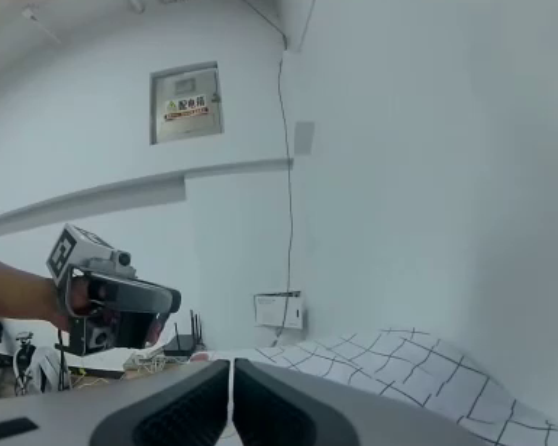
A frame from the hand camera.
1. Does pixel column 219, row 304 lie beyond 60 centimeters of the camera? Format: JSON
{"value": true}
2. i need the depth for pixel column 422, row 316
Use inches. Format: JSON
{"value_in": 19.6}
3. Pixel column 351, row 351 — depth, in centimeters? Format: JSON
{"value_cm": 46.1}
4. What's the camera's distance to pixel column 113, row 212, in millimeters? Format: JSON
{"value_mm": 1224}
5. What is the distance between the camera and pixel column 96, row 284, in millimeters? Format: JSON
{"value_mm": 185}
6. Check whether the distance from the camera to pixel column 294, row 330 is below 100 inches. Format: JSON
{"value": true}
